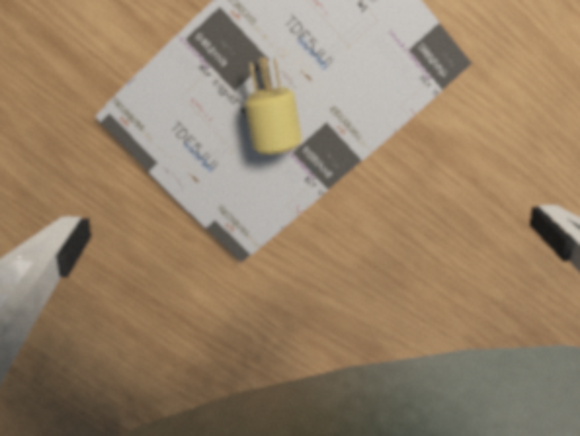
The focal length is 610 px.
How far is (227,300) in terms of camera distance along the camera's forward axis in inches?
15.88

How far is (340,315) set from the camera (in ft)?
1.346

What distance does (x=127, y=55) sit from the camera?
1.116ft

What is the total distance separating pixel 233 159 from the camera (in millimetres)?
356

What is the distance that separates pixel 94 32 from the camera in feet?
1.096

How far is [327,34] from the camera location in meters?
0.329

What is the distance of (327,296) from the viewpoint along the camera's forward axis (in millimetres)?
404

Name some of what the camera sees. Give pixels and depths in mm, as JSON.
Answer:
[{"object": "book", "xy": [325, 53], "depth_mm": 334}, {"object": "plug", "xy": [272, 114], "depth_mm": 311}]
